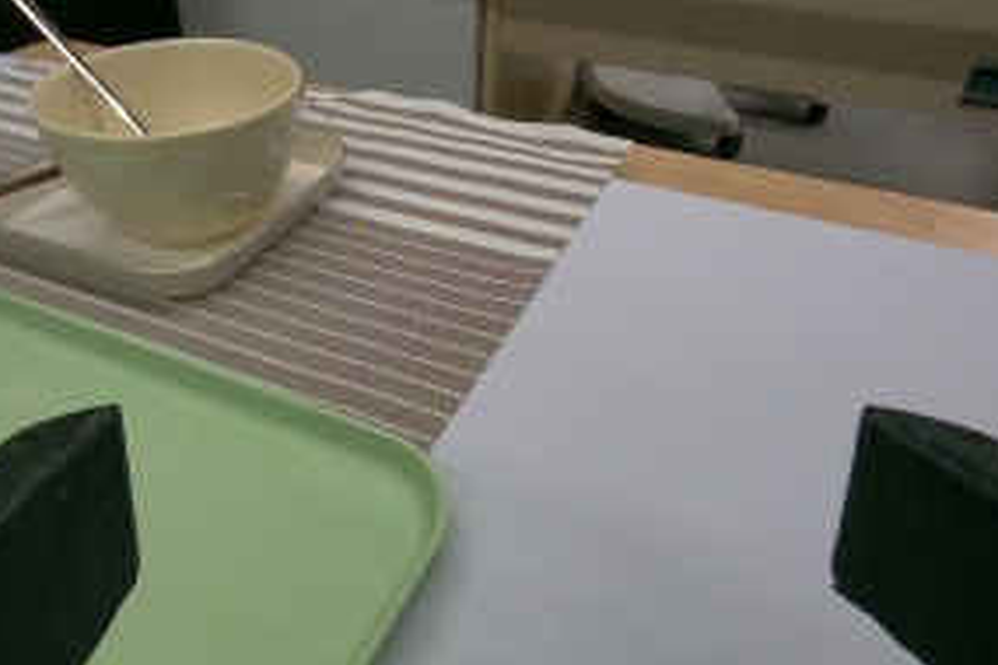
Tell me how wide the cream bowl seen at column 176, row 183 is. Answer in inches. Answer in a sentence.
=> The cream bowl seen at column 176, row 183 measures 4.1 in across.
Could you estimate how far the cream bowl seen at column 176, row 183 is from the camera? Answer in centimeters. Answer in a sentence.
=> From where the picture was taken, the cream bowl seen at column 176, row 183 is about 31.8 cm away.
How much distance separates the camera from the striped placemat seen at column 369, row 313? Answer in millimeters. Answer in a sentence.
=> Seen from the camera, the striped placemat seen at column 369, row 313 lies at a depth of 325 mm.
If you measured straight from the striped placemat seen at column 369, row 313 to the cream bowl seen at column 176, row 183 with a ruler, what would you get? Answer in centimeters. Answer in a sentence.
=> The 3D distance between the striped placemat seen at column 369, row 313 and the cream bowl seen at column 176, row 183 comes to 9.7 cm.
